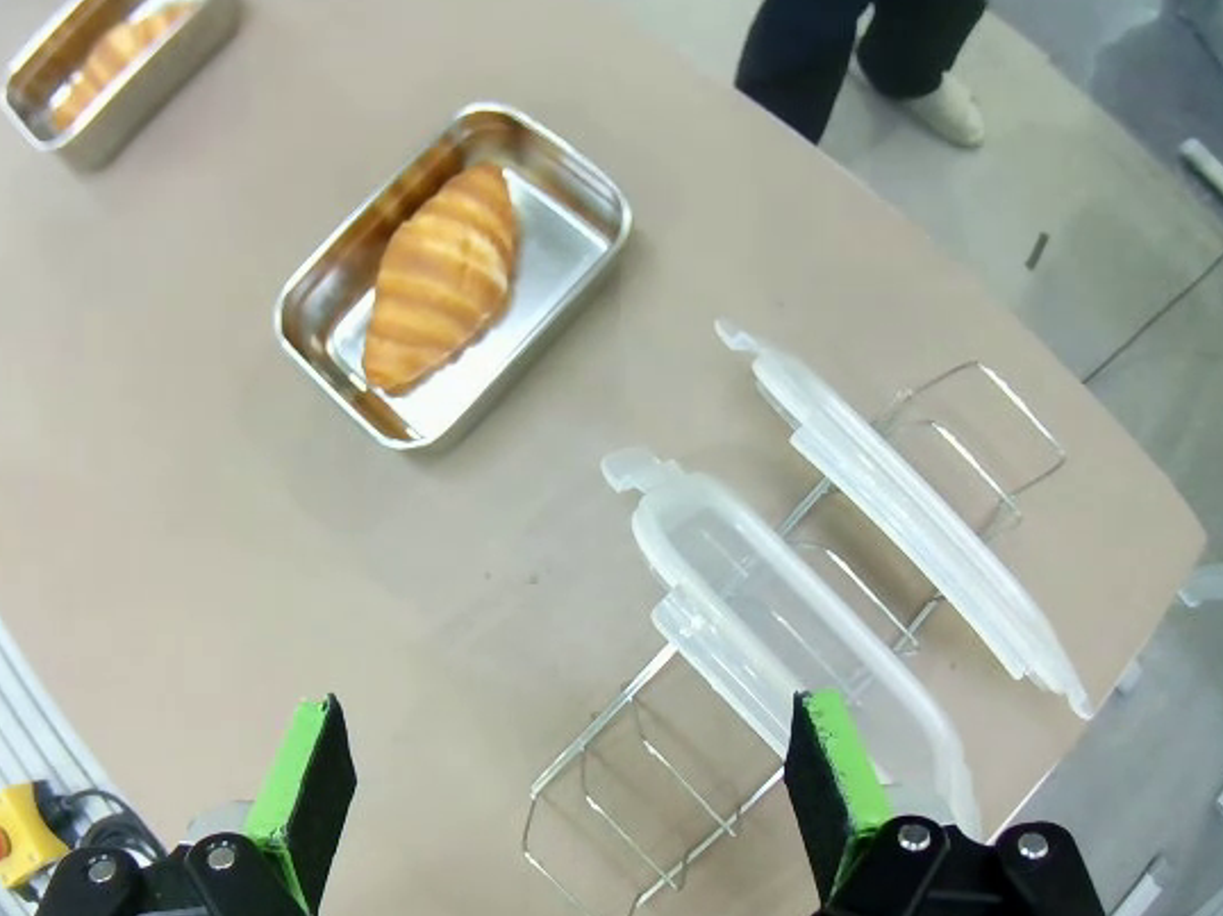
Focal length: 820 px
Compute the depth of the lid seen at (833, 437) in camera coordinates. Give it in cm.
Roughly 28.0 centimetres.
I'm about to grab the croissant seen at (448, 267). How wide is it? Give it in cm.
The croissant seen at (448, 267): about 7.3 centimetres.
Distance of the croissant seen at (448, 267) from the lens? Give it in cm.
43.9 centimetres or so.
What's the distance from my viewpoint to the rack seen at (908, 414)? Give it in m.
Maybe 0.424 metres.
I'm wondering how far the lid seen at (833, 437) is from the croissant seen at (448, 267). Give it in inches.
9.4 inches
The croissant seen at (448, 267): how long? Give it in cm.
Roughly 11.9 centimetres at its longest.
